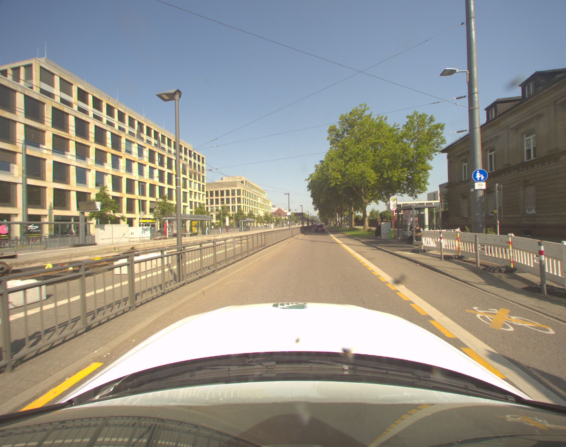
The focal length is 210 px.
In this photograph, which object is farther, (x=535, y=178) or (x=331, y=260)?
(x=535, y=178)

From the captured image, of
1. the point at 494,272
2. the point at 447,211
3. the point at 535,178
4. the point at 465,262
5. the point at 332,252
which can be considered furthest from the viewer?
the point at 447,211

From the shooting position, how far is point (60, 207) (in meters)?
29.9

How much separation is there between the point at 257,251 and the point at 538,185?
1977 cm

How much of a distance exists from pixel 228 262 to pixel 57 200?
3698cm

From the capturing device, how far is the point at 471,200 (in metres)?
21.3

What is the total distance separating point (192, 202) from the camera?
78.5 meters

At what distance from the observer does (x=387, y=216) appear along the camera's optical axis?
48.4 m

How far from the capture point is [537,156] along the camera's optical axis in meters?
14.8

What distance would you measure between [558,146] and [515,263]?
565 inches

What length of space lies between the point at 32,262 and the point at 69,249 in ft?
18.8

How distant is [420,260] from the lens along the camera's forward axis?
27.5 ft

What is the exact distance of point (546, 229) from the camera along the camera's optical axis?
14245 mm

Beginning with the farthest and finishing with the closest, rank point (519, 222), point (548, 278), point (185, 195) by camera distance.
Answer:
point (185, 195) → point (519, 222) → point (548, 278)

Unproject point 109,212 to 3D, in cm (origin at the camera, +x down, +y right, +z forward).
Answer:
(-140, -2479, 2955)

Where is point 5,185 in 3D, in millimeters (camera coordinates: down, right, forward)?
(-4218, -33042, 24866)

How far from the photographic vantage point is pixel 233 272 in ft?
20.7

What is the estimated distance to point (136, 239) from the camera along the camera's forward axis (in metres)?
20.9

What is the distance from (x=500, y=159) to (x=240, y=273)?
23687 millimetres

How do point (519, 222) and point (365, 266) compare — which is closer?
point (365, 266)

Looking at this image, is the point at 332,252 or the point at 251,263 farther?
the point at 332,252

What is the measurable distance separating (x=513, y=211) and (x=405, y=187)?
19.4 meters

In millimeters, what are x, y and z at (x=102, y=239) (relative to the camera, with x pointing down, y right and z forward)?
(1435, -15584, 17854)
